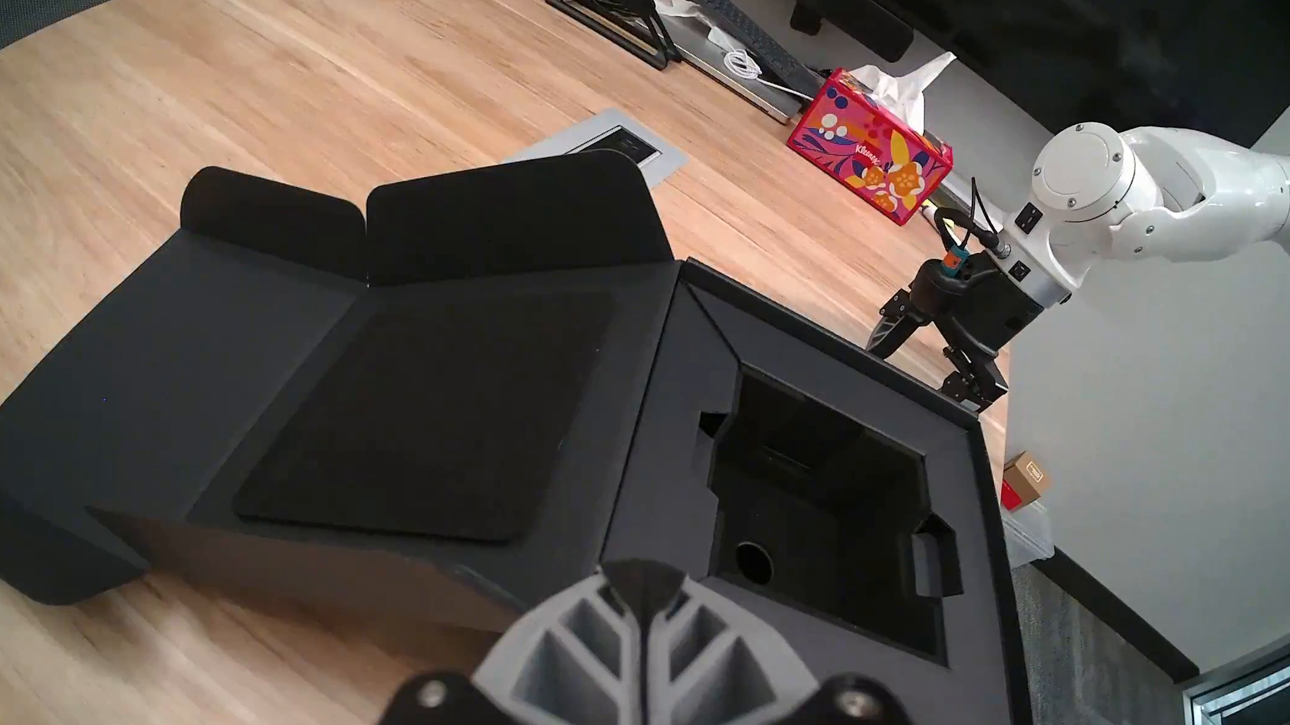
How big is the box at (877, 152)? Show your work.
Physical size ≈ 22.5 cm
Edge pixels: (811, 103), (931, 192)
Size in the image = √((931 - 811)² + (192 - 103)²) = 149 px
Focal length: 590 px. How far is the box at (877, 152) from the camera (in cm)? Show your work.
Distance = focal length × physical size / size in the image = 590 × 22.5 / 149 = 89.1 cm
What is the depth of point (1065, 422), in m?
1.452
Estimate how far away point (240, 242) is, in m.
0.371
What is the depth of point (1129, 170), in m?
0.364
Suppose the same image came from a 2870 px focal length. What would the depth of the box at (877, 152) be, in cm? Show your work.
Distance = focal length × physical size / size in the image = 2870 × 22.5 / 149 = 433.4 cm
